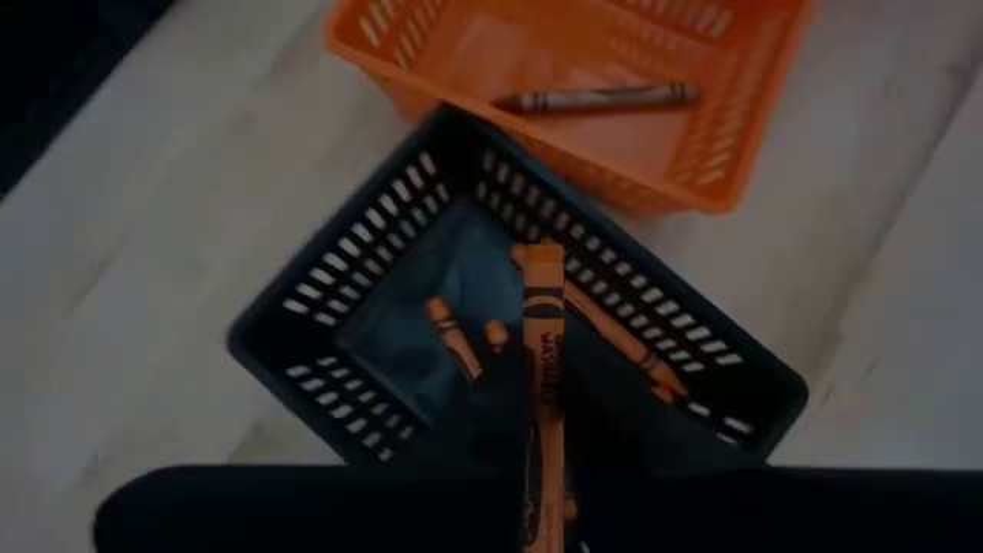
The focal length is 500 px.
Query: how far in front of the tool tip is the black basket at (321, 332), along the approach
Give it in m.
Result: 0.081
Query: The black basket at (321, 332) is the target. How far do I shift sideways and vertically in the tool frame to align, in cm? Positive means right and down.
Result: (-8.0, 3.3)
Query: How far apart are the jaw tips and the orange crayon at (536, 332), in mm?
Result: 14
